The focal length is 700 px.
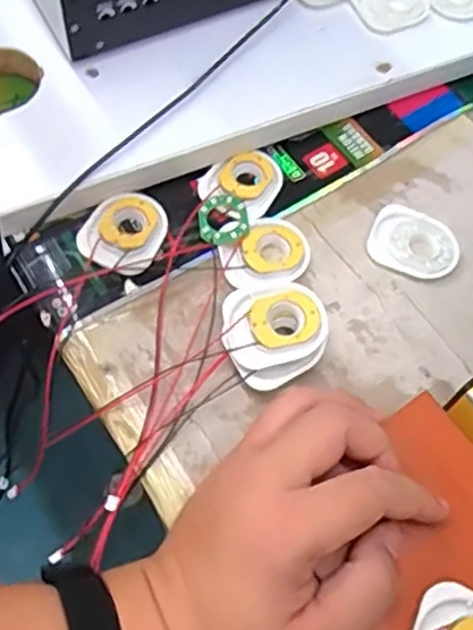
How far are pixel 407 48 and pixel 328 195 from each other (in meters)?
0.13

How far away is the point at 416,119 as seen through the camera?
0.51 m

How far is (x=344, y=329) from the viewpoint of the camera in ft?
1.44

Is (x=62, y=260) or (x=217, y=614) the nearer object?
(x=217, y=614)

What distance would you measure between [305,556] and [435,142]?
322 mm

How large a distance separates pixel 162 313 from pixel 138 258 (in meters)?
0.04

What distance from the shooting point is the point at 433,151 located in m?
0.50

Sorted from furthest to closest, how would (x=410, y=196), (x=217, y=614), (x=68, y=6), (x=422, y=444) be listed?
1. (x=410, y=196)
2. (x=68, y=6)
3. (x=422, y=444)
4. (x=217, y=614)

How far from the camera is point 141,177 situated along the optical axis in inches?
17.85

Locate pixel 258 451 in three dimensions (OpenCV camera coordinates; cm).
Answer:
(1.0, 6.3, 34.1)

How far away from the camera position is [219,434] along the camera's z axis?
407mm

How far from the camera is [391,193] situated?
48.6 cm

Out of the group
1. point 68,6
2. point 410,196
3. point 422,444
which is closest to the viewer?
point 422,444

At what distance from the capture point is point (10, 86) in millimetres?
499

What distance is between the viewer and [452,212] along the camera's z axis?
0.48 metres

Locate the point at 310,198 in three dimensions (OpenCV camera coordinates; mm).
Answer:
(51, -81, 482)

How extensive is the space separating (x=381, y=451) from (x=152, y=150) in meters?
0.24

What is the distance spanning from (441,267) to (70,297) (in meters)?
0.24

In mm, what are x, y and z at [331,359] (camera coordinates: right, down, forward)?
(57, 26, 429)

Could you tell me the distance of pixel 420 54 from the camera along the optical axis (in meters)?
0.50

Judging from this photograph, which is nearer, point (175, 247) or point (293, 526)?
point (293, 526)

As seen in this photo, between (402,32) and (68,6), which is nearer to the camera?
(68,6)

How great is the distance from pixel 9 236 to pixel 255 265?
0.517ft
